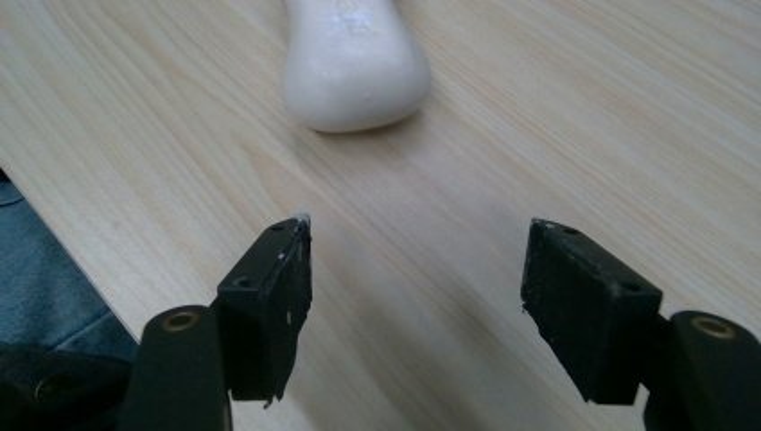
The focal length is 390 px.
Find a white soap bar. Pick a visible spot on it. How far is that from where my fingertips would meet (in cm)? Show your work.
Where the fingertips would meet: pixel (410, 238), depth: about 11.2 cm
White soap bar: pixel (358, 70), depth: about 12.2 cm
Ahead = object depth - fingertip depth = 12.2 - 11.2 = 1.0 cm
Right of the fingertips: about -1.6 cm
Down from the fingertips: about -5.2 cm
Straight-line distance = sqrt(ahead^2 + right^2 + down^2) = sqrt(1.0^2 + (-1.6)^2 + (-5.2)^2) = 5.5 cm
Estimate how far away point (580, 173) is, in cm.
14.4
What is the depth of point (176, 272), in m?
0.129
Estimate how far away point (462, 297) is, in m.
0.127
